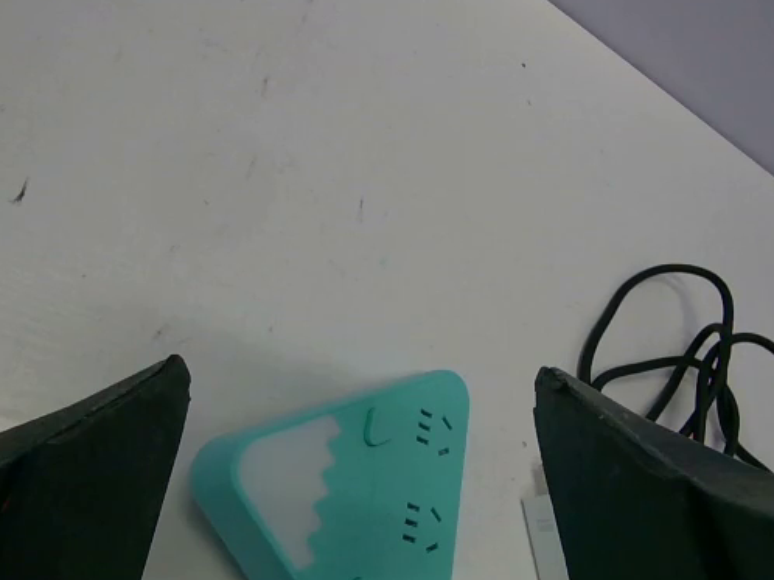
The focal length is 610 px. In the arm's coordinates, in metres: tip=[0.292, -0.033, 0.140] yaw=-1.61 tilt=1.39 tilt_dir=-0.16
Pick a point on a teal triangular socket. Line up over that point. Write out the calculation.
Teal triangular socket: at (356, 552)
Going straight down, the gripper lands at: (243, 445)
Offset right in the image ≈ 0.052 m
Offset up in the image ≈ -0.031 m
Image right, in the arm's axes = (cos(yaw), sin(yaw)) = (cos(-1.61), sin(-1.61)) = (-0.039, -0.999)
Image up, in the arm's axes = (-sin(yaw), cos(yaw)) = (0.999, -0.039)
Move = offset right · image right + offset up · image up = 0.052 · (-0.039, -0.999) + (-0.031) · (0.999, -0.039) = (-0.033, -0.051) m
Target = tip + move = (0.292, -0.033) + (-0.033, -0.051) = (0.259, -0.084) m
Distance to move = √((-0.033)² + (-0.051)²) = 0.061 m
Lined up already (within 0.02 m)? 0.061 ≥ 0.02, so no
